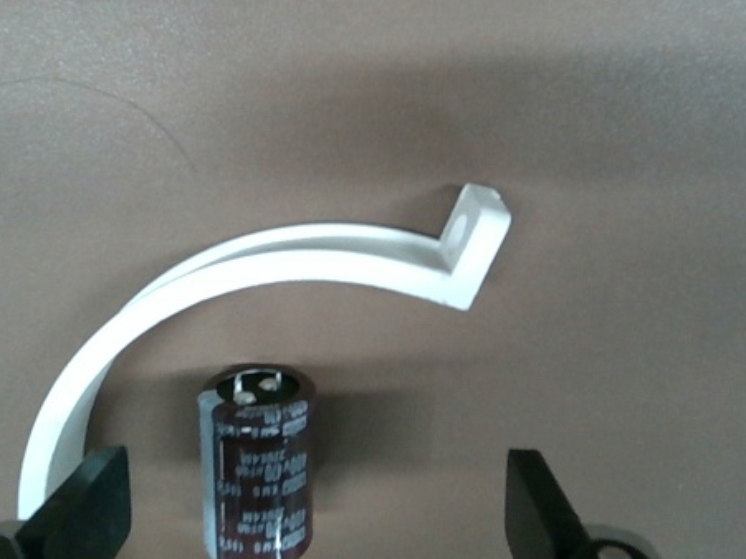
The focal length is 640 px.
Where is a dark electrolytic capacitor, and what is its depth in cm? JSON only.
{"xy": [255, 409], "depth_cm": 15.7}
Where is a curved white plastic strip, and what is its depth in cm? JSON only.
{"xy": [442, 268], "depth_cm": 15.3}
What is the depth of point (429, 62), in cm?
16.2
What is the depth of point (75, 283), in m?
0.174
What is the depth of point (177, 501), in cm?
19.1
